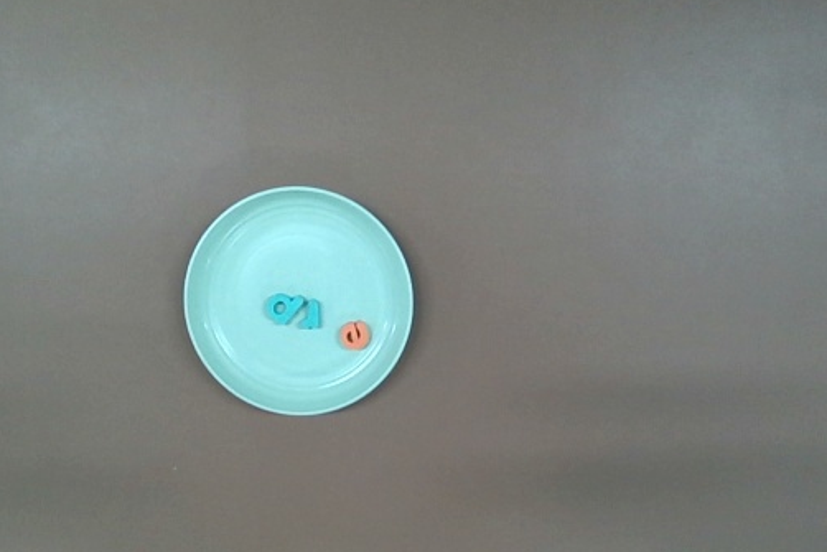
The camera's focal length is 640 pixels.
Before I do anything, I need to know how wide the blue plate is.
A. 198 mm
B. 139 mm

A

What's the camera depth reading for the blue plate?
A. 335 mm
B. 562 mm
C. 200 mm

B

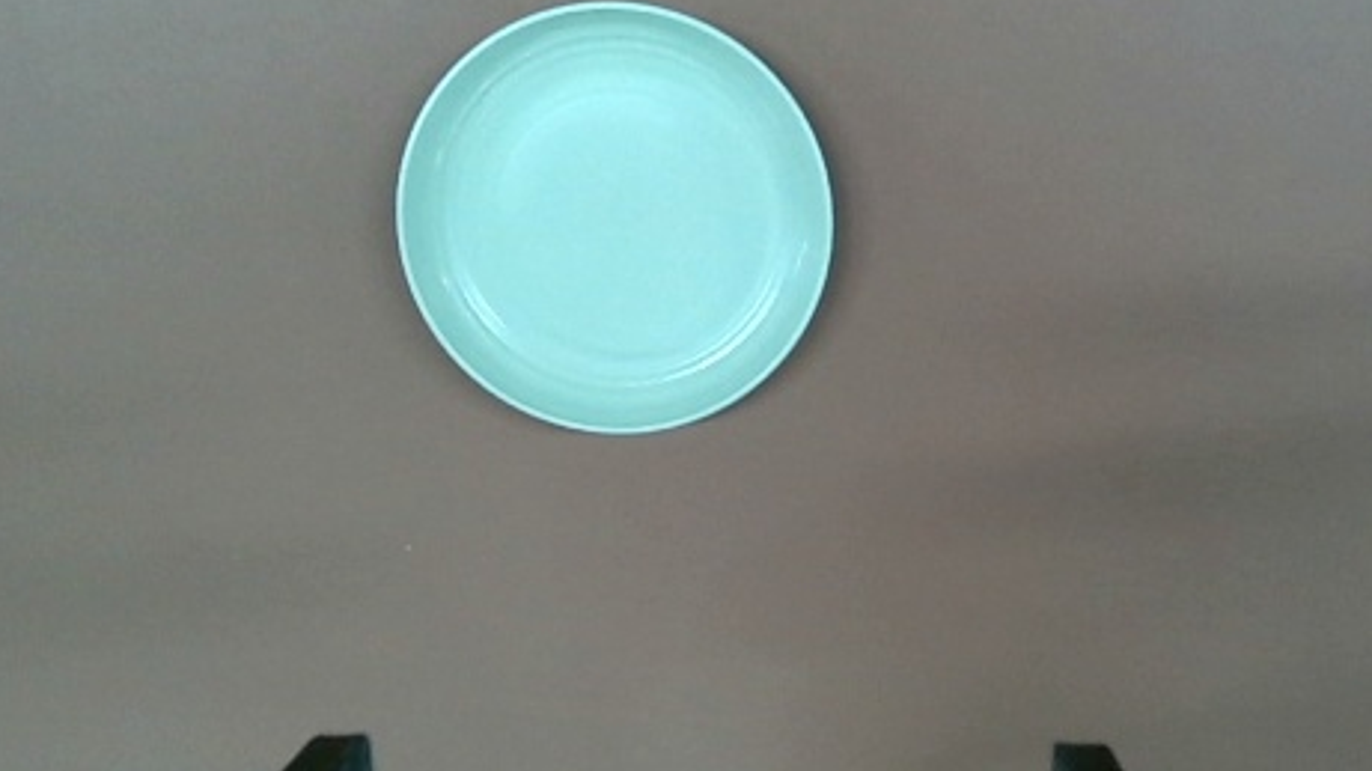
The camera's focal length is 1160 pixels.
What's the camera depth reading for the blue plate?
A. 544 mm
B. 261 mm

A

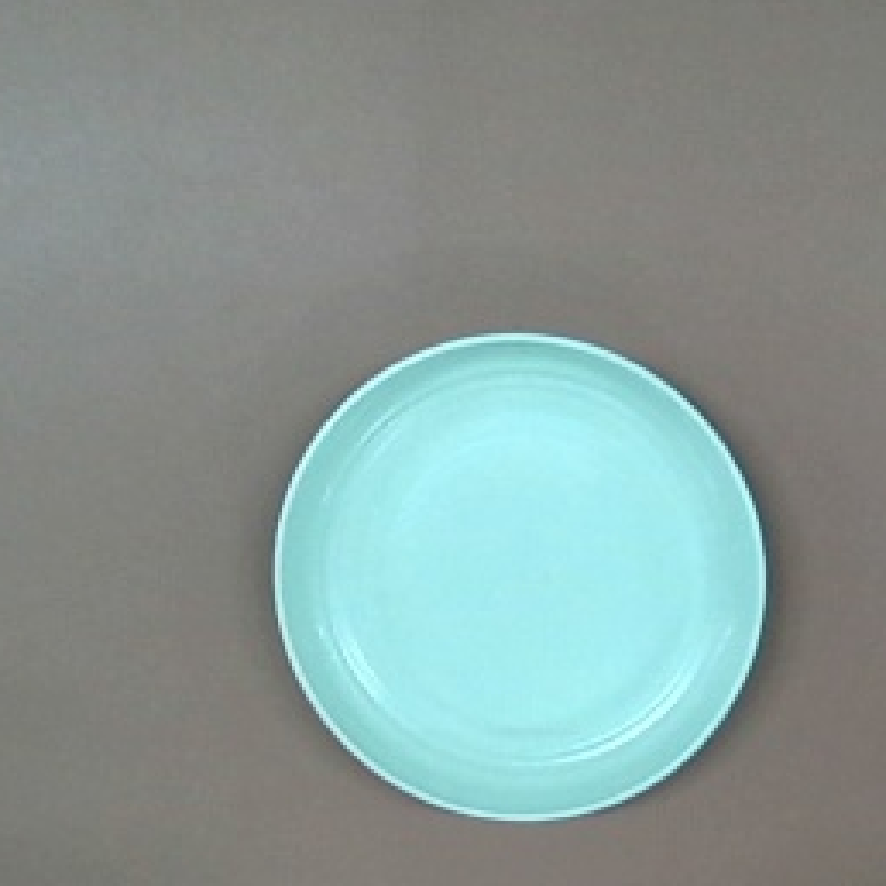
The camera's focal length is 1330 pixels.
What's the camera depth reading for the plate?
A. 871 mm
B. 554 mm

B

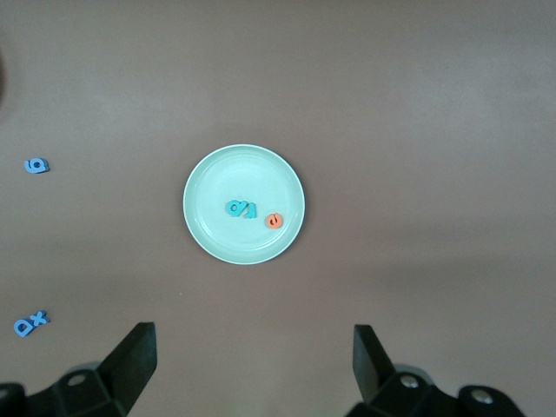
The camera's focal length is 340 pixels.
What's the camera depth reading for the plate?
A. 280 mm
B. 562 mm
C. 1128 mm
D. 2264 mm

B

